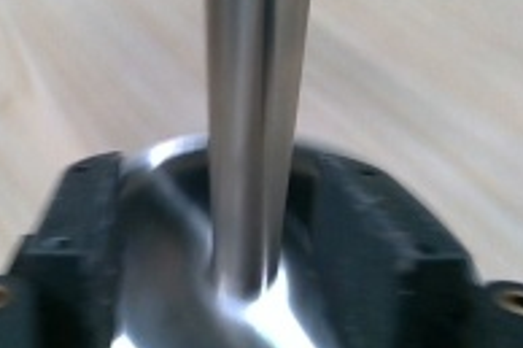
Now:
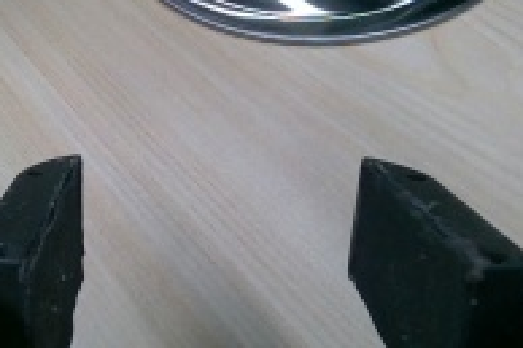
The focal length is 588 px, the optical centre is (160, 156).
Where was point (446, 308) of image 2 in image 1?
on the gripper
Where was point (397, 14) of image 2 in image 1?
out of view
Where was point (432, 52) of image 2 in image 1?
out of view
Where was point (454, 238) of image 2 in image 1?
on the gripper
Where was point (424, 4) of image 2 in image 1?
out of view
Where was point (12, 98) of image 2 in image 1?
out of view
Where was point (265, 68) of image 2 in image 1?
out of view
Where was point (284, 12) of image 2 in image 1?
out of view
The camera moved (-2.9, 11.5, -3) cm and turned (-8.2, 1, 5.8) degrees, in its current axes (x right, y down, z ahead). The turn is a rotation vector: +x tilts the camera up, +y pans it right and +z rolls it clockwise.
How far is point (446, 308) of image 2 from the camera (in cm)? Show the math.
In image 1: it moves with the camera, so can't triangulate
Depth by eye ≈ 7.0 cm
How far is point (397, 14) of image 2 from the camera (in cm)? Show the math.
In image 1: out of view, so can't triangulate
Depth by eye ≈ 18.1 cm
